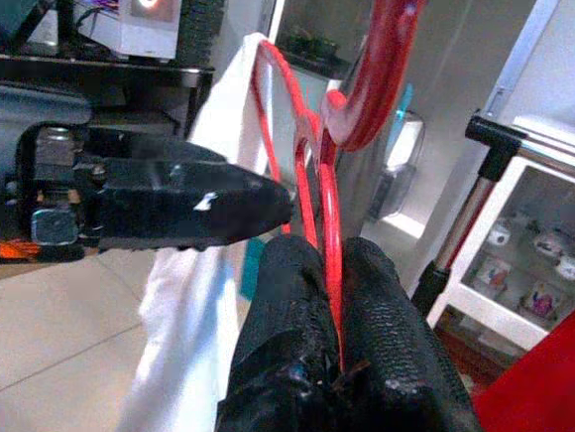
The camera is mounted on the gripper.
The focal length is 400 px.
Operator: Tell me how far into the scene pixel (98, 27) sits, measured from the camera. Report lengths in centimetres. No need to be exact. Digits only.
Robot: 113
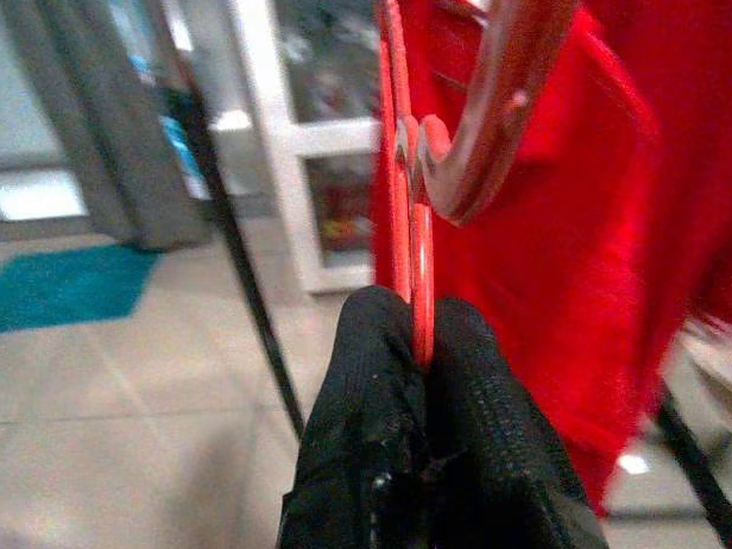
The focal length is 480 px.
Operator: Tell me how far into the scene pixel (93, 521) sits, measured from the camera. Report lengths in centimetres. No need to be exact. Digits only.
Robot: 85
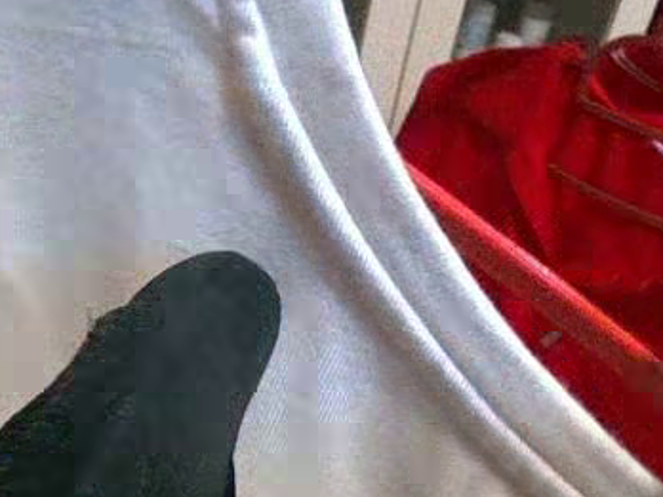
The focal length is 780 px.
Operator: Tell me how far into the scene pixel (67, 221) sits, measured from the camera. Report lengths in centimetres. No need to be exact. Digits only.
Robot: 14
